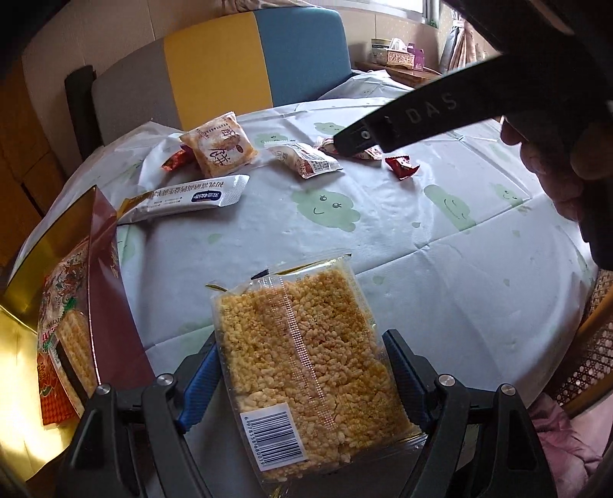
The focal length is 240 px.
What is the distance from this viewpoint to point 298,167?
21.8 cm

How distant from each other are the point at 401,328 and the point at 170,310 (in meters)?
0.15

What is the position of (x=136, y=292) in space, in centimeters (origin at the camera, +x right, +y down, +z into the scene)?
(-13.4, 2.0, 15.4)

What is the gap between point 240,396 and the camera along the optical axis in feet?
0.29

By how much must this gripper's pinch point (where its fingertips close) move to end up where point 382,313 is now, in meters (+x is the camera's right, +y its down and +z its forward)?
(0.046, -0.008, 0.001)

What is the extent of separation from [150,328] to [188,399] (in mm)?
94

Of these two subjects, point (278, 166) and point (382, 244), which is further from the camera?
point (278, 166)

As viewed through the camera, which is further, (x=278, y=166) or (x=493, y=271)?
(x=278, y=166)

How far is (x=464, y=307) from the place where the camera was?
12.7cm

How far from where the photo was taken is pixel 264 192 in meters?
0.21

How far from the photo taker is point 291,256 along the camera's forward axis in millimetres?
161

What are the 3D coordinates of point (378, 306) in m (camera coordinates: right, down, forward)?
(0.044, 0.023, 0.135)

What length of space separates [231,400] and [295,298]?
0.187 ft

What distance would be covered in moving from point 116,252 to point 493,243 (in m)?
0.34

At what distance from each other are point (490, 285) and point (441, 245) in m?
0.05

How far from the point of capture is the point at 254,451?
7.3cm

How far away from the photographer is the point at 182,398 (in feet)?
0.21

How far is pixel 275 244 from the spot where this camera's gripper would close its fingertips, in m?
0.07

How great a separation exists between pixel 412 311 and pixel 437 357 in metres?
0.03

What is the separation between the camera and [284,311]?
0.360ft

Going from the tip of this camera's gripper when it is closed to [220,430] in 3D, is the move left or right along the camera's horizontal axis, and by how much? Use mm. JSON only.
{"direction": "left", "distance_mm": 44}

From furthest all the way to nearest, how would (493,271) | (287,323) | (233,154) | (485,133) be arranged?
(485,133) → (233,154) → (493,271) → (287,323)

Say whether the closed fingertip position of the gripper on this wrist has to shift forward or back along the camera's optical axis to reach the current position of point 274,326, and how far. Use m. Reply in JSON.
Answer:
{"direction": "back", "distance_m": 0.025}

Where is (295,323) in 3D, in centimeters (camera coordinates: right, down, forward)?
(-0.4, 2.6, 10.6)

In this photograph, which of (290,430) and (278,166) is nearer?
(290,430)

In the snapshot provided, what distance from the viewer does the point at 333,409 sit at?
85 mm

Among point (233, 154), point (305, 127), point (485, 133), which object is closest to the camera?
point (233, 154)
